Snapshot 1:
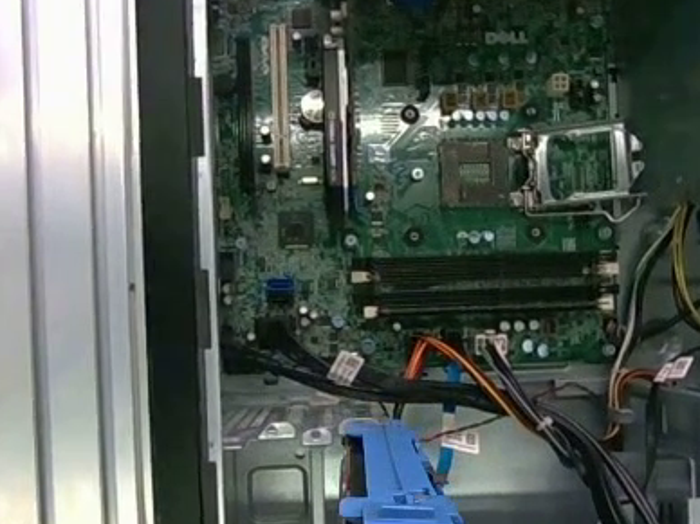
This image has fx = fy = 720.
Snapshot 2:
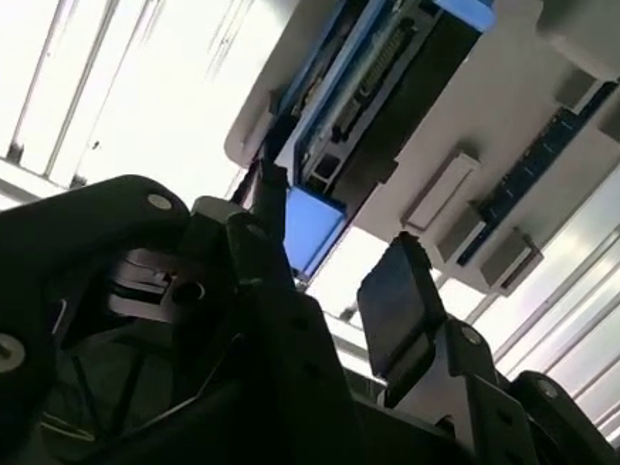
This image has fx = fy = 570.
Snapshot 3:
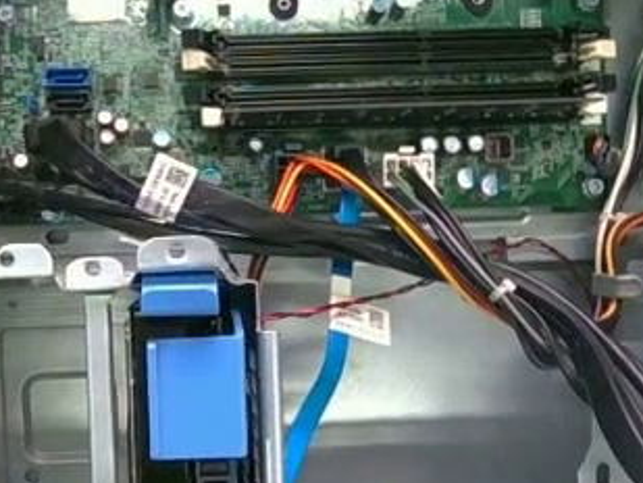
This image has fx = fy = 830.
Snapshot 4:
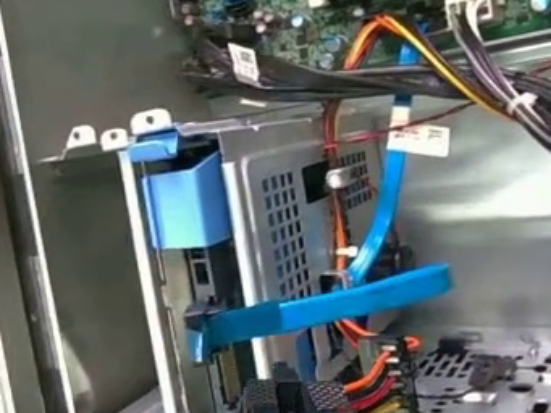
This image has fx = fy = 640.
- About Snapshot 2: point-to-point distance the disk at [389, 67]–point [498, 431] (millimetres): 115
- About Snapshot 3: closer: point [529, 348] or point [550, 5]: point [529, 348]
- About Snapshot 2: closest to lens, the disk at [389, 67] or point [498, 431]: point [498, 431]
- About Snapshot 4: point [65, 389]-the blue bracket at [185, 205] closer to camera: blue bracket at [185, 205]
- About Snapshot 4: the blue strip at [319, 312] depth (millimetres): 172
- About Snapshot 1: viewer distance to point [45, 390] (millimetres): 444
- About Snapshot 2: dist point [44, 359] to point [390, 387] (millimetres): 78
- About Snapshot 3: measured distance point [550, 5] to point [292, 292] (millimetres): 150
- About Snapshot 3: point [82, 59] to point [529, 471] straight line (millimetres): 245
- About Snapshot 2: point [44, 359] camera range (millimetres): 64
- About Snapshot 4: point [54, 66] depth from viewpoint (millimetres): 259
